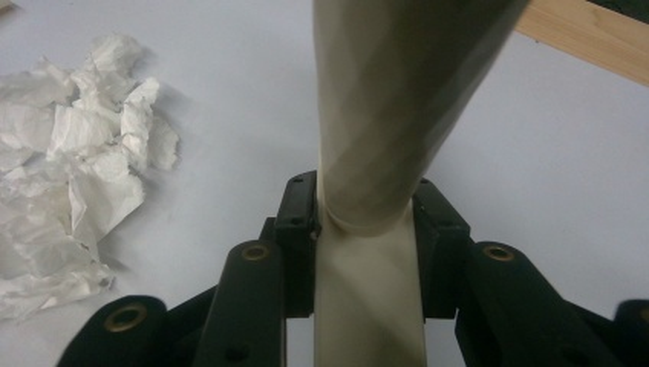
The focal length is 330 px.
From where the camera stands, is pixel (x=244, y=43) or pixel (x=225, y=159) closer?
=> pixel (x=225, y=159)
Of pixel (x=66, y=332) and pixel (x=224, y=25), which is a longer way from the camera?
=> pixel (x=224, y=25)
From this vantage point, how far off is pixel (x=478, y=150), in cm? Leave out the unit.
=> 20.7
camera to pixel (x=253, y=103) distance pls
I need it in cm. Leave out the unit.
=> 21.5
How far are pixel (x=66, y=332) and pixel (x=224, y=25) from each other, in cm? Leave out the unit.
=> 21.1
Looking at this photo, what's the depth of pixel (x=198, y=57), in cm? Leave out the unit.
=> 22.9
